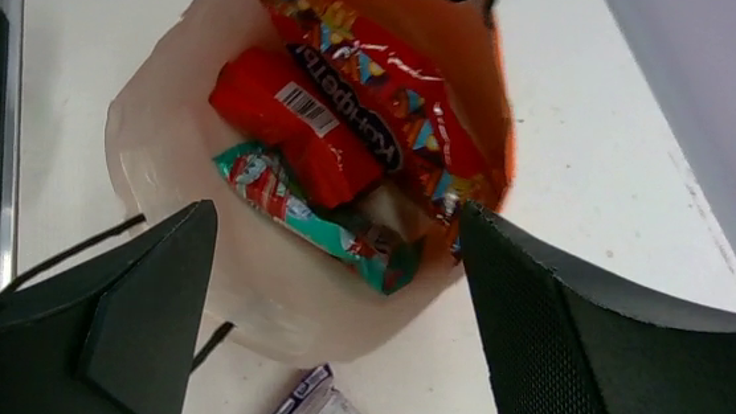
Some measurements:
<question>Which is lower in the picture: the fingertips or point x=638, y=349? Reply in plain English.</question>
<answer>In the picture, point x=638, y=349 appears lower than the fingertips.</answer>
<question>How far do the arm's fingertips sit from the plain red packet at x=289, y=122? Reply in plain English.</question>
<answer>About 218 millimeters from the plain red packet at x=289, y=122.</answer>
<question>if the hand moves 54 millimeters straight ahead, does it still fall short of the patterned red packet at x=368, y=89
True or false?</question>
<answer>true</answer>
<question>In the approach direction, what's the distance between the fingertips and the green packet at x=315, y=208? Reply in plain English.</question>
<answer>111 millimeters.</answer>
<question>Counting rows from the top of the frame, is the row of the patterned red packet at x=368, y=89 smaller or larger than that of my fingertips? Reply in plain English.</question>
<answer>The row number is smaller for the patterned red packet at x=368, y=89.</answer>
